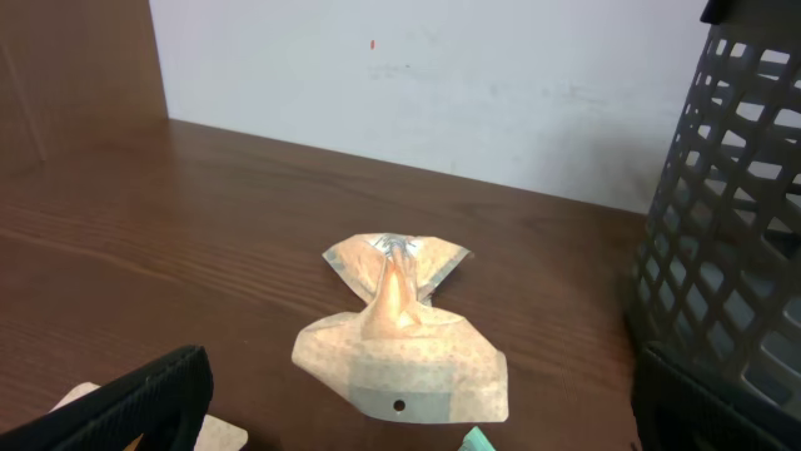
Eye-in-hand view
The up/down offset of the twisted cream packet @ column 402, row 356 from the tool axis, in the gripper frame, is 11.9 centimetres down.
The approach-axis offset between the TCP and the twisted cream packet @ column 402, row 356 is 12.8 centimetres.
